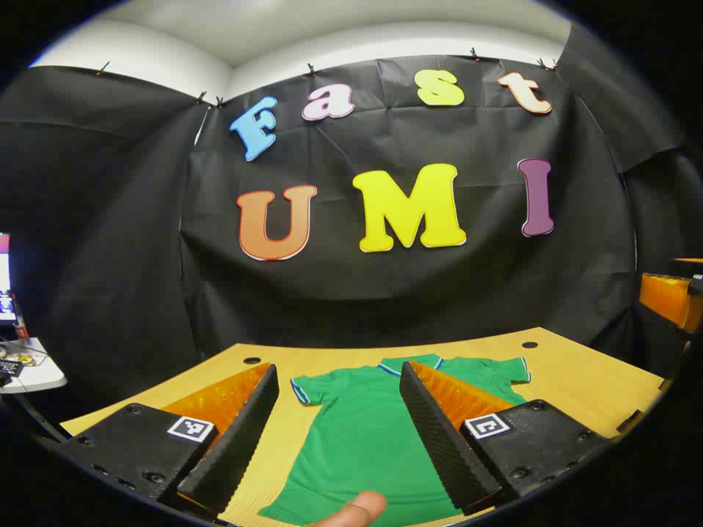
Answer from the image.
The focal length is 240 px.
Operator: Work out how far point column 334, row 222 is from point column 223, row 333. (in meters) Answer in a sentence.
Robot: It comes to 0.662 m.
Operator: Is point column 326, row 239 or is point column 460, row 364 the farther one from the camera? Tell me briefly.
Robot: Farther: point column 326, row 239
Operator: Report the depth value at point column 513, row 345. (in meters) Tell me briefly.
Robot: Depth: 0.527 m.
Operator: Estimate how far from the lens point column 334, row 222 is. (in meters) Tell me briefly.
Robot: Roughly 0.777 m.
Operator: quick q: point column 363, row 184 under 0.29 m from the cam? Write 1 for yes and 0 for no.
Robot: 0
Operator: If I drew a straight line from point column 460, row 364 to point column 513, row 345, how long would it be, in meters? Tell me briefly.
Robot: Looks like 0.205 m.
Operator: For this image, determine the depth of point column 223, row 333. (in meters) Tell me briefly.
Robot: About 0.810 m.
